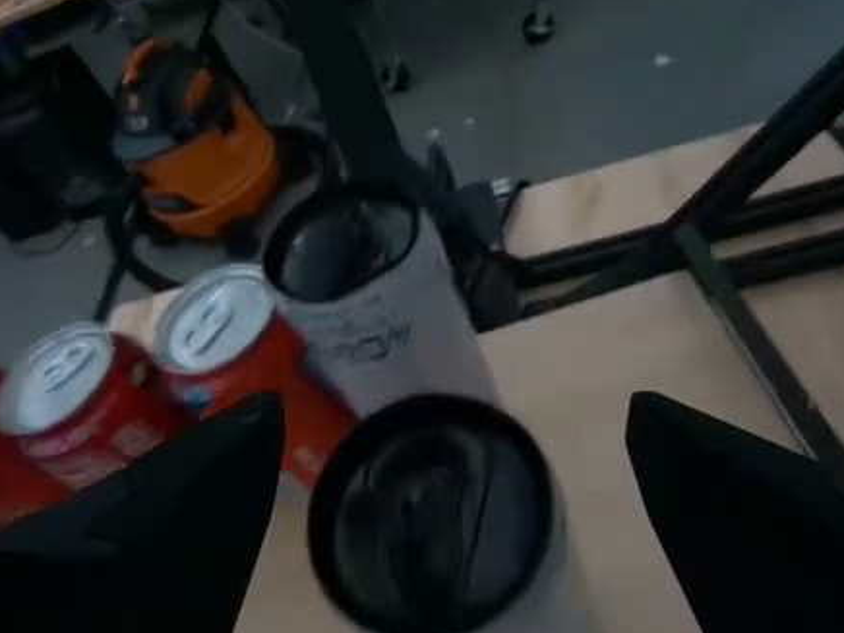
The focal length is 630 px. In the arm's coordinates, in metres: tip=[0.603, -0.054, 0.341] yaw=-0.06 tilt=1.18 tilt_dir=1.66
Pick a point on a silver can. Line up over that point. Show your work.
Silver can: pixel (362, 299)
Going straight down, the gripper lands at: (512, 524)
Error right in the picture ≈ -0.033 m
Error up in the picture ≈ 0.070 m
Picture right, in the arm's axes = (cos(yaw), sin(yaw)) = (cos(-0.06), sin(-0.06)) = (0.998, -0.060)
Picture up, in the arm's axes = (-sin(yaw), cos(yaw)) = (0.060, 0.998)
Move = error right * picture right + error up * picture up = -0.033 * (0.998, -0.060) + 0.070 * (0.060, 0.998) = (-0.029, 0.072) m
New position = tip + move = (0.603, -0.054) + (-0.029, 0.072) = (0.574, 0.018) m
Length of the move = sqrt((-0.029)^2 + 0.072^2) = 0.078 m
Already lined up (within 0.02 m)? 0.078 >= 0.02, so no
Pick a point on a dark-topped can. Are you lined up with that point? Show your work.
Dark-topped can: pixel (430, 523)
Going straight down, the gripper lands at: (512, 524)
Error right in the picture ≈ -0.017 m
Error up in the picture ≈ 0.002 m
Picture right, in the arm's axes = (cos(yaw), sin(yaw)) = (cos(-0.06), sin(-0.06)) = (0.998, -0.060)
Picture up, in the arm's axes = (-sin(yaw), cos(yaw)) = (0.060, 0.998)
Move = error right * picture right + error up * picture up = -0.017 * (0.998, -0.060) + 0.002 * (0.060, 0.998) = (-0.017, 0.003) m
New position = tip + move = (0.603, -0.054) + (-0.017, 0.003) = (0.586, -0.051) m
Length of the move = sqrt((-0.017)^2 + 0.003^2) = 0.017 m
Lined up (within 0.02 m)? 0.017 < 0.02, so yes
